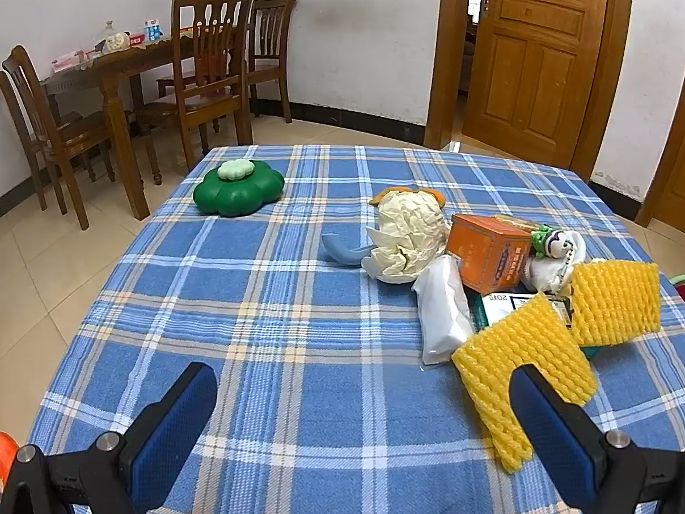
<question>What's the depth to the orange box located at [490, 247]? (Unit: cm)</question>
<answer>Looks like 21.9 centimetres.</answer>
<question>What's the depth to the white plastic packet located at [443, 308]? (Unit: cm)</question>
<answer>Looks like 20.6 centimetres.</answer>
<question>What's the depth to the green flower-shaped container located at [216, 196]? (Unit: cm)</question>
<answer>Looks like 31.5 centimetres.</answer>
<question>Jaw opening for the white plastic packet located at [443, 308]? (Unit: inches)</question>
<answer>Looks like 1.2 inches.</answer>
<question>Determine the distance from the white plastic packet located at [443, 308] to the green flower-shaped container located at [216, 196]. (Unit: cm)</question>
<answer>Best guess: 24.0 centimetres.</answer>
